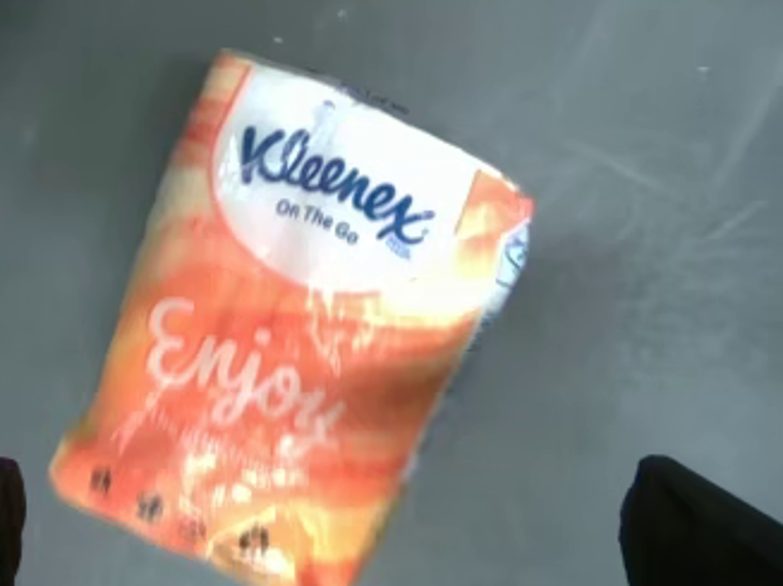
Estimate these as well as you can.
How wide does the hand have to open to take the orange plastic Kleenex tissue pack at x=307, y=333? Tell me briefly. -> Looks like 4.9 cm.
how long is the orange plastic Kleenex tissue pack at x=307, y=333 actually, not in the image
Tell me briefly. -> Best guess, 7.3 cm.
How far from the camera would you say the orange plastic Kleenex tissue pack at x=307, y=333 is? Tell me briefly. -> I'd say 11.2 cm.
